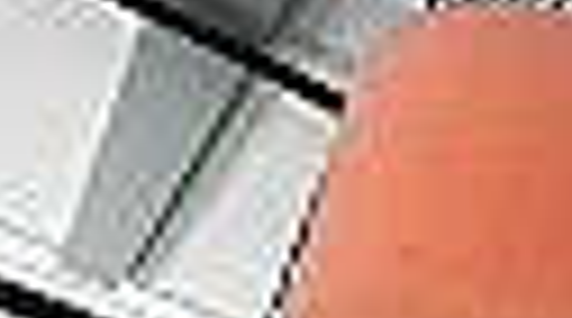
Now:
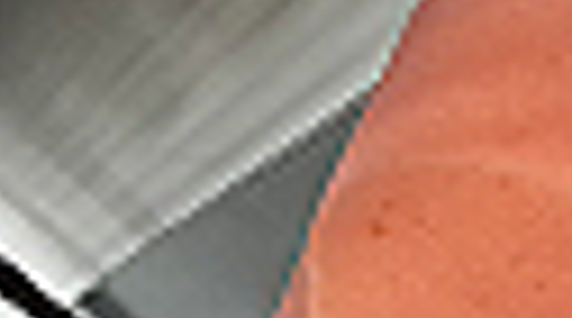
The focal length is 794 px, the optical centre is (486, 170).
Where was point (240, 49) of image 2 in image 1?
out of view
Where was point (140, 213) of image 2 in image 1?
out of view
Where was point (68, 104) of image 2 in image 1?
out of view
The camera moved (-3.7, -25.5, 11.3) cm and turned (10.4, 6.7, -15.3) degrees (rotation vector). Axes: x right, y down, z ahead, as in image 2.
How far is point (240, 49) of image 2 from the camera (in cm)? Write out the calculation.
Same point in image 1: out of view, so can't triangulate
Depth ≈ 50.2 cm
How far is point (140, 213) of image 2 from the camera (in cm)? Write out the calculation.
Same point in image 1: out of view, so can't triangulate
Depth ≈ 64.8 cm
